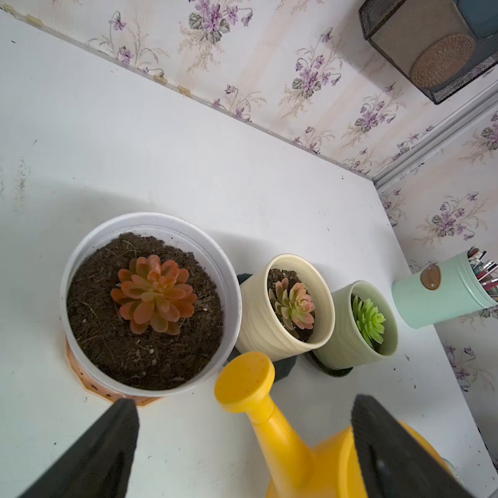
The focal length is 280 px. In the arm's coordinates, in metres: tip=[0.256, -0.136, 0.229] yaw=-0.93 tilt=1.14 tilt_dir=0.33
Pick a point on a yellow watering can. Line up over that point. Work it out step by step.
Yellow watering can: at (315, 475)
Spot straight below the gripper: (110, 433)
Gap right in the picture ≈ 0.101 m
Gap up in the picture ≈ -0.025 m
Picture right, in the arm's axes = (cos(yaw), sin(yaw)) = (cos(-0.93), sin(-0.93)) = (0.598, -0.802)
Picture up, in the arm's axes = (-sin(yaw), cos(yaw)) = (0.802, 0.598)
Move = gap right × picture right + gap up × picture up = 0.101 × (0.598, -0.802) + (-0.025) × (0.802, 0.598) = (0.040, -0.096) m
Goal = tip + move = (0.256, -0.136) + (0.040, -0.096) = (0.296, -0.232) m
Distance to move = √(0.040² + (-0.096)²) = 0.104 m
Already lined up (within 0.02 m)? 0.104 ≥ 0.02, so no
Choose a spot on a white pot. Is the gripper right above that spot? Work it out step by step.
White pot: at (265, 336)
Spot straight below the gripper: (110, 433)
Gap right in the picture ≈ 0.119 m
Gap up in the picture ≈ 0.081 m
Picture right, in the arm's axes = (cos(yaw), sin(yaw)) = (cos(-0.93), sin(-0.93)) = (0.598, -0.802)
Picture up, in the arm's axes = (-sin(yaw), cos(yaw)) = (0.802, 0.598)
Move = gap right × picture right + gap up × picture up = 0.119 × (0.598, -0.802) + 0.081 × (0.802, 0.598) = (0.136, -0.047) m
Goal = tip + move = (0.256, -0.136) + (0.136, -0.047) = (0.392, -0.183) m
Distance to move = √(0.136² + (-0.047)²) = 0.144 m
Lined up (within 0.02 m)? 0.144 ≥ 0.02, so no
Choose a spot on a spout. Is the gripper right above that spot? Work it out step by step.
Spout: at (245, 380)
Spot straight below the gripper: (110, 433)
Gap right in the picture ≈ 0.048 m
Gap up in the picture ≈ 0.024 m
Picture right, in the arm's axes = (cos(yaw), sin(yaw)) = (cos(-0.93), sin(-0.93)) = (0.598, -0.802)
Picture up, in the arm's axes = (-sin(yaw), cos(yaw)) = (0.802, 0.598)
Move = gap right × picture right + gap up × picture up = 0.048 × (0.598, -0.802) + 0.024 × (0.802, 0.598) = (0.048, -0.024) m
Goal = tip + move = (0.256, -0.136) + (0.048, -0.024) = (0.304, -0.160) m
Distance to move = √(0.048² + (-0.024)²) = 0.054 m
Lined up (within 0.02 m)? 0.054 ≥ 0.02, so no
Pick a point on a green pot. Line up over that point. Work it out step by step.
Green pot: at (346, 350)
Spot straight below the gripper: (110, 433)
Gap right in the picture ≈ 0.255 m
Gap up in the picture ≈ 0.088 m
Picture right, in the arm's axes = (cos(yaw), sin(yaw)) = (cos(-0.93), sin(-0.93)) = (0.598, -0.802)
Picture up, in the arm's axes = (-sin(yaw), cos(yaw)) = (0.802, 0.598)
Move = gap right × picture right + gap up × picture up = 0.255 × (0.598, -0.802) + 0.088 × (0.802, 0.598) = (0.223, -0.152) m
Goal = tip + move = (0.256, -0.136) + (0.223, -0.152) = (0.479, -0.288) m
Distance to move = √(0.223² + (-0.152)²) = 0.270 m
Already lined up (within 0.02 m)? 0.270 ≥ 0.02, so no
